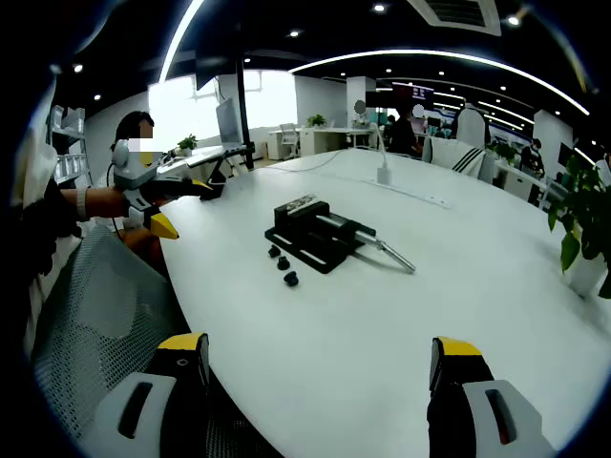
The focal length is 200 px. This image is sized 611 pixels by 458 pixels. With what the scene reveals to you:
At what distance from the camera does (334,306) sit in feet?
0.74

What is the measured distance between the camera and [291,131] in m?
4.00

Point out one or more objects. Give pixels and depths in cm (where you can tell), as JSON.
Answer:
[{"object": "mesh chair", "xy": [105, 315]}, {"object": "vise", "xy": [320, 234], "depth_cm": 30.8}]

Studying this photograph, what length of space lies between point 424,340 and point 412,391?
61 millimetres

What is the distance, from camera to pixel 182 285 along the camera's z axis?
0.25 m

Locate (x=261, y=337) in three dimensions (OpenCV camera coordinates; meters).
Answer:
(-0.057, 0.100, 0.193)

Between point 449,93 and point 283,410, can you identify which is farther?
point 449,93

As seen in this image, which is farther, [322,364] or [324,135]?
[324,135]

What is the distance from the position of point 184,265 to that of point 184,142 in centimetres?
320.5

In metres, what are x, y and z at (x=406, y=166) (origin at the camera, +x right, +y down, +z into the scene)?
(0.418, -0.353, 0.821)

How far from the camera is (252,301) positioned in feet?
0.77

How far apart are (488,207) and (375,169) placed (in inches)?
17.93

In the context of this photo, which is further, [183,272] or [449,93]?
[449,93]

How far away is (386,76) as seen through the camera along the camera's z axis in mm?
3886

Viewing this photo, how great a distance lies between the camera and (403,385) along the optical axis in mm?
139

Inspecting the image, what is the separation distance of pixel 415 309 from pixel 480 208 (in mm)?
485

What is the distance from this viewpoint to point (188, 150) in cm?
245.6

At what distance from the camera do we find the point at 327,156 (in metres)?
0.96
